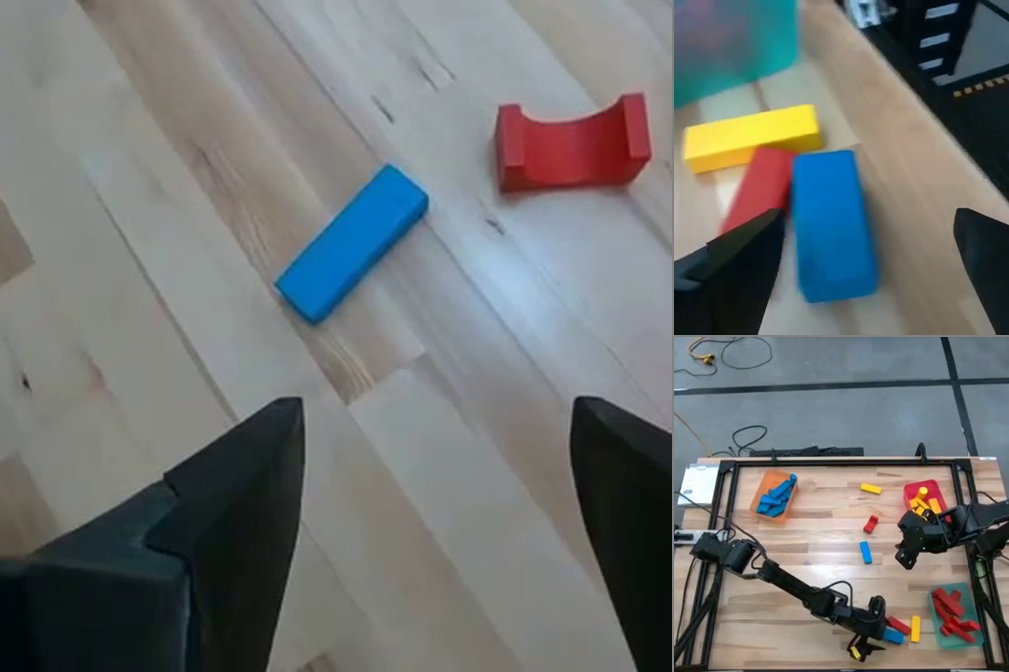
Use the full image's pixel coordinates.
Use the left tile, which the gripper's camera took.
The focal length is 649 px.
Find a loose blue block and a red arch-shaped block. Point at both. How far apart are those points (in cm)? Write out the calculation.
Loose blue block: at (353, 244), depth: about 28.6 cm
Red arch-shaped block: at (571, 144), depth: about 28.7 cm
Gap across the image: about 10.6 cm
Depth gap = 28.7 - 28.6 = 0.1 cm
Total distance = sqrt(gap across the image^2 + depth gap^2) = sqrt(10.6^2 + 0.1^2) = 10.6 cm
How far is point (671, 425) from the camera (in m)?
0.273
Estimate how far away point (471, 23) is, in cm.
31.4
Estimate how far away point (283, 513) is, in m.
0.090
